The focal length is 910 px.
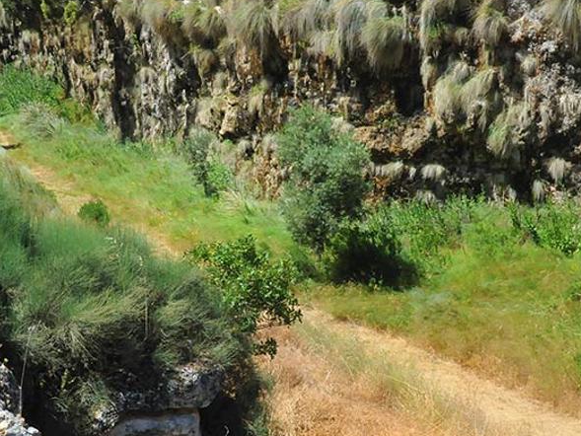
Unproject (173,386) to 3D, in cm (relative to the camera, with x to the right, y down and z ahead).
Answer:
(-84, 121, 646)

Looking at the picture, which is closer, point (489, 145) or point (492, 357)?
point (492, 357)

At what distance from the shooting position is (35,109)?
23.2m

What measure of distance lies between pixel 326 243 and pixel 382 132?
304 centimetres

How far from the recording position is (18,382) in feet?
19.2

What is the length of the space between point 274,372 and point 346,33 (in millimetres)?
8408

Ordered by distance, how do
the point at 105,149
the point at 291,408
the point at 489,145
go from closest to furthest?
the point at 291,408 < the point at 489,145 < the point at 105,149

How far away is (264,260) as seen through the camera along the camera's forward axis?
10925 mm

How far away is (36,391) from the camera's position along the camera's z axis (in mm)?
6081

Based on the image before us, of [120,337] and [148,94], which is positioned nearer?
[120,337]

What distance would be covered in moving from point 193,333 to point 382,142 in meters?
10.5

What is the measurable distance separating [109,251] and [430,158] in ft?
32.8

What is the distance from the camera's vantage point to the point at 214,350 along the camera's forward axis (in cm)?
684

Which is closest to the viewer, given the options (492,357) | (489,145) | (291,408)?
(291,408)

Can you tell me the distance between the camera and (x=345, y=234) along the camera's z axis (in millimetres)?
14752

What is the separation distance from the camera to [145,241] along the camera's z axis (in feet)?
28.3

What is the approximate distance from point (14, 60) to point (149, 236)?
504 inches

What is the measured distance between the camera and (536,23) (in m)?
15.5

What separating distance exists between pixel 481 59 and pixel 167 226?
6.31 m

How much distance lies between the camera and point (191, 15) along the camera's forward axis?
1972cm

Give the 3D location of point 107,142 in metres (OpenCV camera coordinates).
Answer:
(-4.42, -1.81, 21.82)

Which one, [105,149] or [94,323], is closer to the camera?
[94,323]

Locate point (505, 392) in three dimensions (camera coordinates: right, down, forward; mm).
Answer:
(2755, 2245, 11810)
